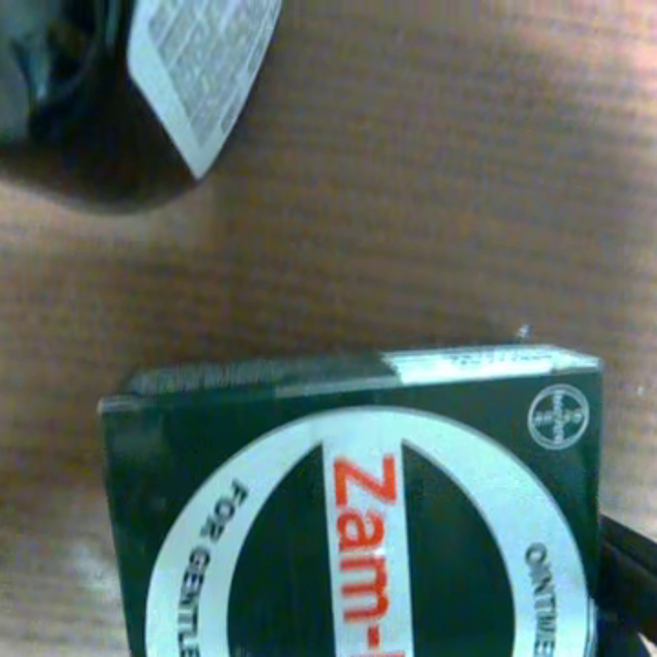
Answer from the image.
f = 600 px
Input: Sideways, where's the green Zam-Buk box at <354, 491> compared to the fingertips, in inches? Leave out the unit. Count right as positive.
Output: +0.5
Input: So how far away from us is the green Zam-Buk box at <354, 491> in this picture, in inches? Leave out the unit.
Output: 2.8
Input: Looking at the wrist feed, should the fingers be moved up or down to point at the green Zam-Buk box at <354, 491>?
Output: up
